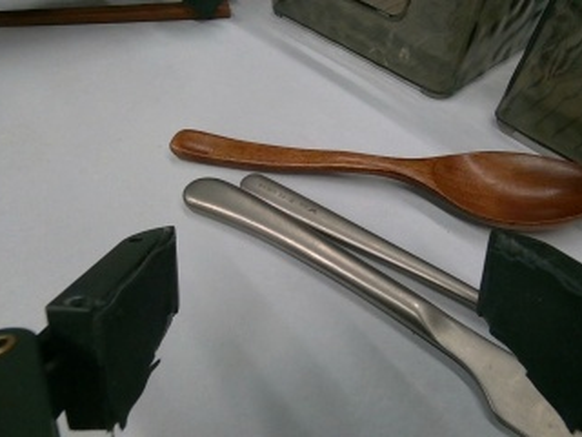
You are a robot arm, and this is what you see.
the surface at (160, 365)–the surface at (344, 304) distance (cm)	6.4
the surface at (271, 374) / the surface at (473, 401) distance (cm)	6.2
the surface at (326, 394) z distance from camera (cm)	12.0
